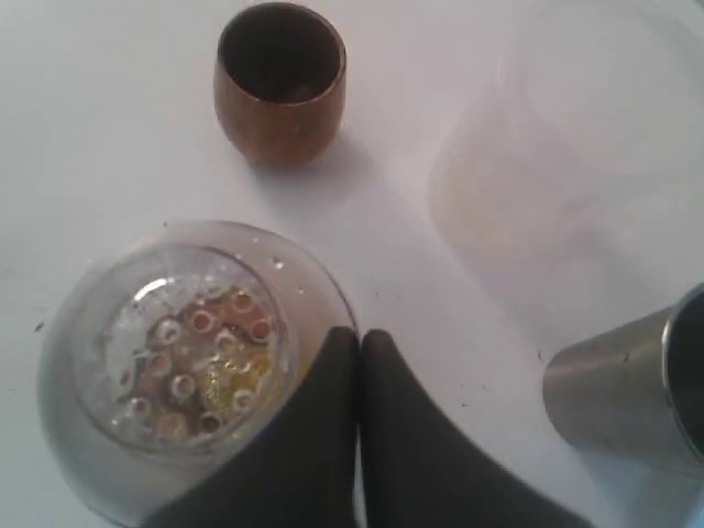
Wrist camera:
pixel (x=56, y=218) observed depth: 309 millimetres
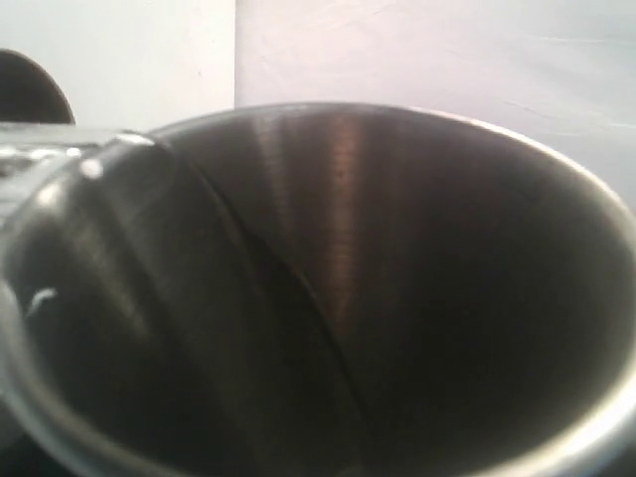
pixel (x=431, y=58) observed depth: 662 millimetres
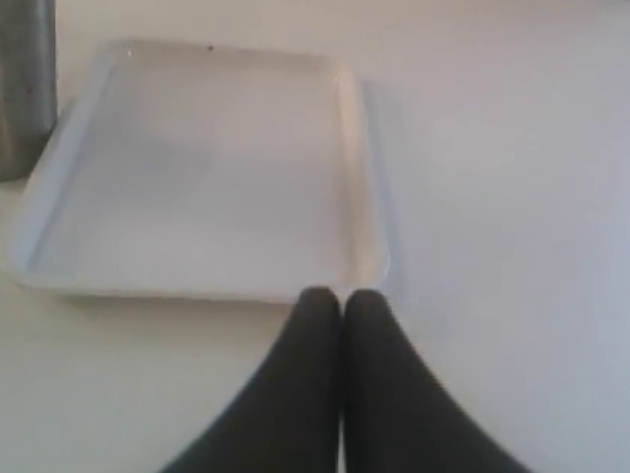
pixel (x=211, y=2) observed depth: 602 millimetres
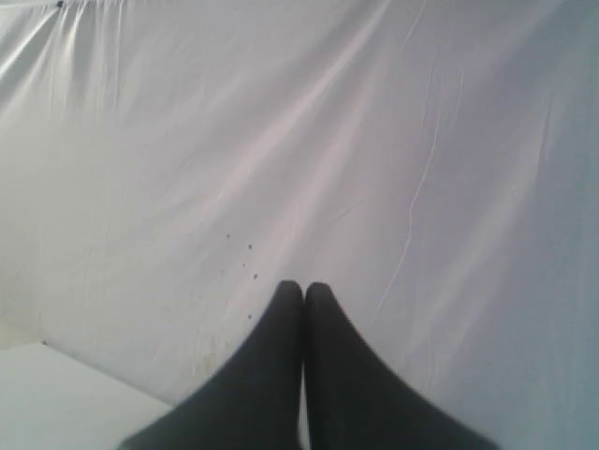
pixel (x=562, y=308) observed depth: 688 millimetres
